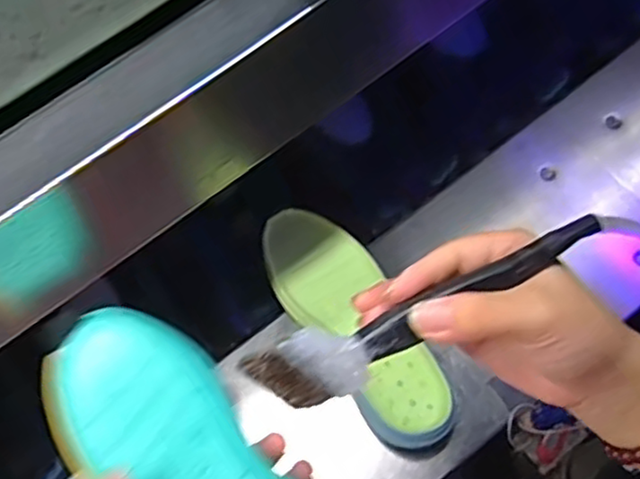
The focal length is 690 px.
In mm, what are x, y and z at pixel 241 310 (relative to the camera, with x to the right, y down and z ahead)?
(-100, 94, 862)

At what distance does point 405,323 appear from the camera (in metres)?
0.292

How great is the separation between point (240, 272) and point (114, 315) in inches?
18.87

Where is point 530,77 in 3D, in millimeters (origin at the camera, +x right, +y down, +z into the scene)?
(271, -203, 931)

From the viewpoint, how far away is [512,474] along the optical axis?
2.583 ft

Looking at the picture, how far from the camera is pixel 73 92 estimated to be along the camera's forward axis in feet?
1.121

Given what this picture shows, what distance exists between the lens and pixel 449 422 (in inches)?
25.79

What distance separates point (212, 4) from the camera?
1.200 feet

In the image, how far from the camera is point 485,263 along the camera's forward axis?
31.4 centimetres

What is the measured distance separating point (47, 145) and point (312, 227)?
1.363 ft

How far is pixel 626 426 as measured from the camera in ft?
1.074

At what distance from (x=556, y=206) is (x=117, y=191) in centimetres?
49.0

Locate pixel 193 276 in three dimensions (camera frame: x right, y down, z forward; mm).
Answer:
(-157, 50, 840)

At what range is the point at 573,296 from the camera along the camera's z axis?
0.304m

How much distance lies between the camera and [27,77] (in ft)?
1.160

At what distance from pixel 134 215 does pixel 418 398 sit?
376mm
